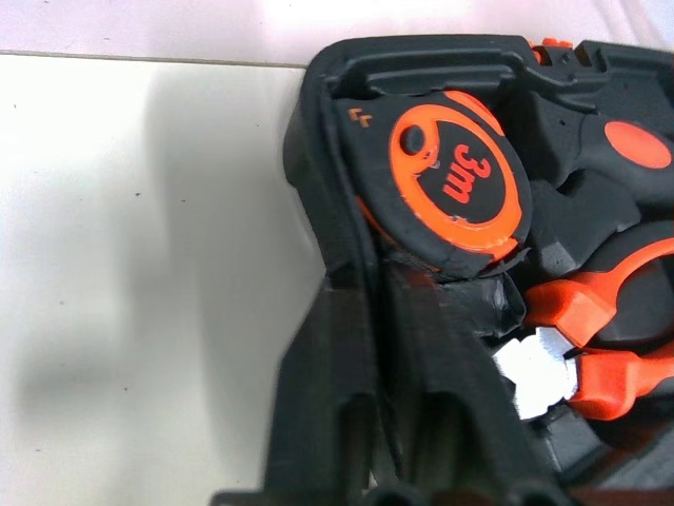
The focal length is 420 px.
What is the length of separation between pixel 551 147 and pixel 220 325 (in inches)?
4.45

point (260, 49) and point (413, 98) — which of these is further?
point (260, 49)

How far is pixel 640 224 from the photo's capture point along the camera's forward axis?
13.6 cm

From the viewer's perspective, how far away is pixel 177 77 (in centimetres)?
12.6

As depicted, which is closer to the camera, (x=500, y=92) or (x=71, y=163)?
(x=71, y=163)

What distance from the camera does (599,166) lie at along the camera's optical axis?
13.5 cm

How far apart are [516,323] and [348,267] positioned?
0.167ft

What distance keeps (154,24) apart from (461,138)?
103 mm

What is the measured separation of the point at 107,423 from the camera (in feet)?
0.31

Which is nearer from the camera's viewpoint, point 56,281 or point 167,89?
point 56,281

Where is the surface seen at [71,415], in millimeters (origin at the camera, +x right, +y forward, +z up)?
(-60, 93, -37)

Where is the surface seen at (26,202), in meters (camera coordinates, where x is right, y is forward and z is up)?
(-0.077, 0.101, 0.013)

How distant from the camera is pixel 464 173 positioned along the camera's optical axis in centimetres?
10.7

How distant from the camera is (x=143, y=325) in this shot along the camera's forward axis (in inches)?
4.05

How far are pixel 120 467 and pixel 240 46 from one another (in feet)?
0.42

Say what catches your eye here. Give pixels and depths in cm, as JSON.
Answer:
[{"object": "tape measure", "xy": [452, 178], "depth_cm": 10.5}]

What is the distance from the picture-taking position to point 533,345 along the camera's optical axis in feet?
0.35

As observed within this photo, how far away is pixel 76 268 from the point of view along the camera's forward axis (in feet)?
0.33
